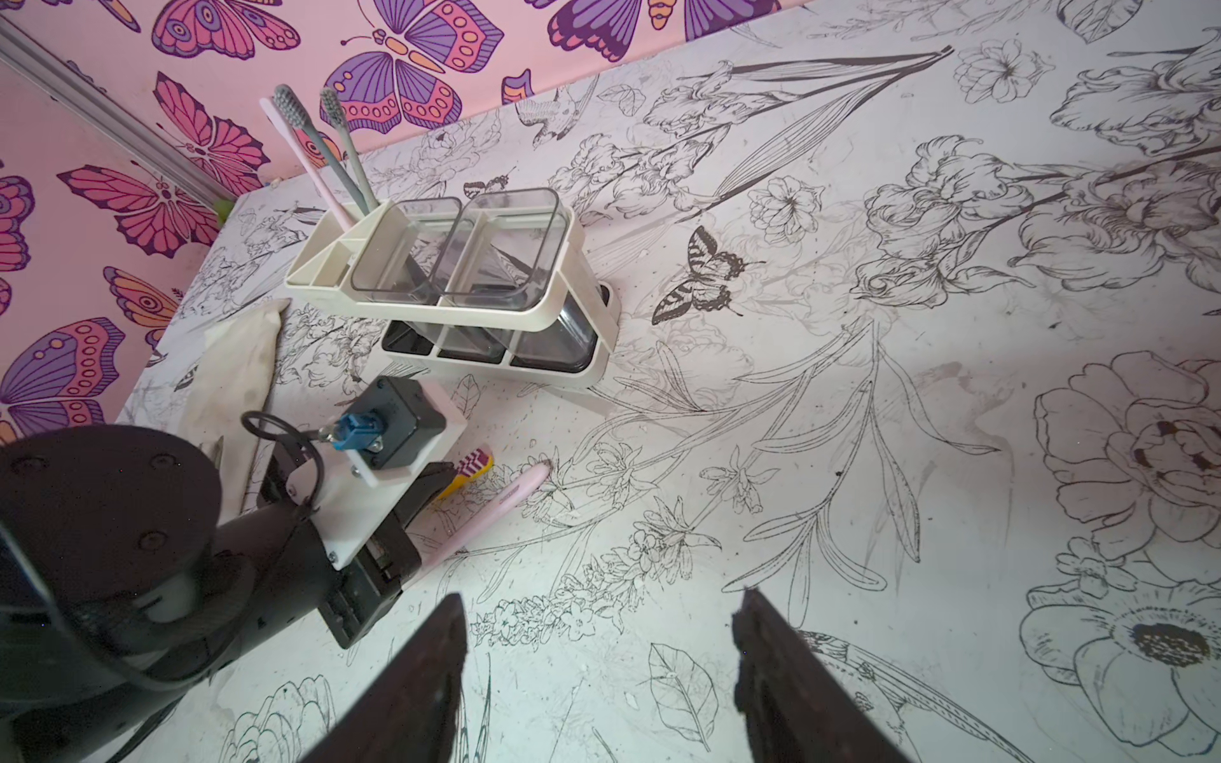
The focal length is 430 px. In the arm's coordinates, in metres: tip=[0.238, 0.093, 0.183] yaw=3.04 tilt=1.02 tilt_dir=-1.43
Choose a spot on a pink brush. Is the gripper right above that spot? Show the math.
Pink brush: at (528, 483)
Spot straight below the gripper: (716, 626)
Gap right in the image ~ -0.116 m
Gap up in the image ~ 0.080 m
Image right, in the arm's axes = (cos(yaw), sin(yaw)) = (cos(3.04), sin(3.04)) = (-0.995, 0.101)
Image up, in the arm's axes = (-sin(yaw), cos(yaw)) = (-0.101, -0.995)
Move = gap right * image right + gap up * image up = -0.116 * (-0.995, 0.101) + 0.080 * (-0.101, -0.995) = (0.107, -0.091) m
New position = tip + move = (0.238, 0.093) + (0.107, -0.091) = (0.345, 0.002) m
Length of the move = sqrt(0.107**2 + (-0.091)**2) = 0.140 m
Lined up (within 0.02 m)? 0.140 >= 0.02, so no
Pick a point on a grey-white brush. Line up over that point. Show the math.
Grey-white brush: at (337, 120)
Spot straight below the gripper: (716, 626)
Gap right in the image ~ -0.191 m
Gap up in the image ~ 0.274 m
Image right, in the arm's axes = (cos(yaw), sin(yaw)) = (cos(3.04), sin(3.04)) = (-0.995, 0.101)
Image up, in the arm's axes = (-sin(yaw), cos(yaw)) = (-0.101, -0.995)
Move = gap right * image right + gap up * image up = -0.191 * (-0.995, 0.101) + 0.274 * (-0.101, -0.995) = (0.162, -0.292) m
New position = tip + move = (0.238, 0.093) + (0.162, -0.292) = (0.400, -0.199) m
Length of the move = sqrt(0.162**2 + (-0.292)**2) = 0.334 m
Already lined up (within 0.02 m)? 0.334 >= 0.02, so no
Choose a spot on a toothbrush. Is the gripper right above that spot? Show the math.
Toothbrush: at (345, 220)
Spot straight below the gripper: (716, 626)
Gap right in the image ~ -0.246 m
Gap up in the image ~ 0.266 m
Image right, in the arm's axes = (cos(yaw), sin(yaw)) = (cos(3.04), sin(3.04)) = (-0.995, 0.101)
Image up, in the arm's axes = (-sin(yaw), cos(yaw)) = (-0.101, -0.995)
Move = gap right * image right + gap up * image up = -0.246 * (-0.995, 0.101) + 0.266 * (-0.101, -0.995) = (0.218, -0.290) m
New position = tip + move = (0.238, 0.093) + (0.218, -0.290) = (0.456, -0.197) m
Length of the move = sqrt(0.218**2 + (-0.290)**2) = 0.363 m
Lined up (within 0.02 m)? 0.363 >= 0.02, so no
